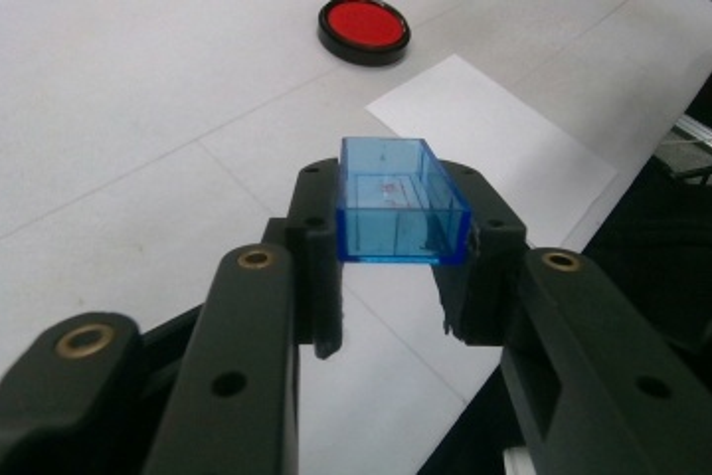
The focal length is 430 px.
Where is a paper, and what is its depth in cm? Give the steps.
Pixel: (449, 107)
Edges: (410, 81), (582, 213)
Span in pixels = sqrt((582 - 410)^2 + (213 - 81)^2) = 217 px
Real span: about 14.7 cm
Distance = focal length * real span / span in pixels = 430 * 14.7 / 217 = 29.1 cm
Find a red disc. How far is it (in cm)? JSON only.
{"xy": [362, 22], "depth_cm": 31.4}
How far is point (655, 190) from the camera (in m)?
0.324
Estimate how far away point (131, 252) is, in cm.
20.2
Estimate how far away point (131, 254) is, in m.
0.201
